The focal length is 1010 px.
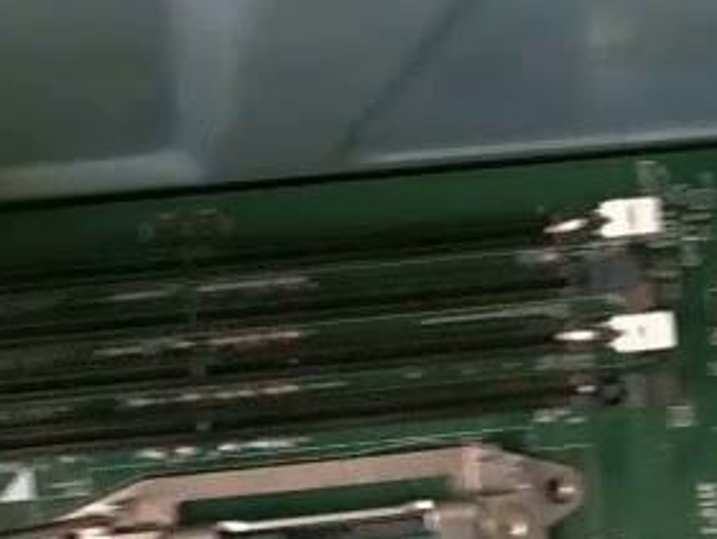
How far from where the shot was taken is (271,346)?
0.191 m

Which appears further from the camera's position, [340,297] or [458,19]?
[340,297]

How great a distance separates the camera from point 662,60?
139 mm

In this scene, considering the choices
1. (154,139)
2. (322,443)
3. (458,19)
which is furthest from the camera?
(322,443)

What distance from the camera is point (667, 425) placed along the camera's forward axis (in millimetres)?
205

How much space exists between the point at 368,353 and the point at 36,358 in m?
0.063

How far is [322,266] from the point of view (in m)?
0.195

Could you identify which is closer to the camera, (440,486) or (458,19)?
(458,19)

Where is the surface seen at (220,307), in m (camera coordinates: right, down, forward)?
(-0.026, 0.007, 0.191)

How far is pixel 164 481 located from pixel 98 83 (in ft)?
0.276

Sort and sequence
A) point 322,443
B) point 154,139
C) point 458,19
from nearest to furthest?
point 458,19 < point 154,139 < point 322,443

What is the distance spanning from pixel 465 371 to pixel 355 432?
24 mm

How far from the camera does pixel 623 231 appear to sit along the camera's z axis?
188 mm

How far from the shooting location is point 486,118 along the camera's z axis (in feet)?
0.554

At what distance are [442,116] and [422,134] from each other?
1.3 cm

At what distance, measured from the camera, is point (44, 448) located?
18.4cm

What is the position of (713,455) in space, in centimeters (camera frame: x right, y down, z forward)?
(6.8, 3.6, 20.7)

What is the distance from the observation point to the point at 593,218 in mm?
194

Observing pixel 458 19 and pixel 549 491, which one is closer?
pixel 458 19

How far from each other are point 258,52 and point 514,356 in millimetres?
102

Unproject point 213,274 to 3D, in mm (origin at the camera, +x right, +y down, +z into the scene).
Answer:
(-28, 1, 191)

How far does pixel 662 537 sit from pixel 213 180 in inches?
4.35

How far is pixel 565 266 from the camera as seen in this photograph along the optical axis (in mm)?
199
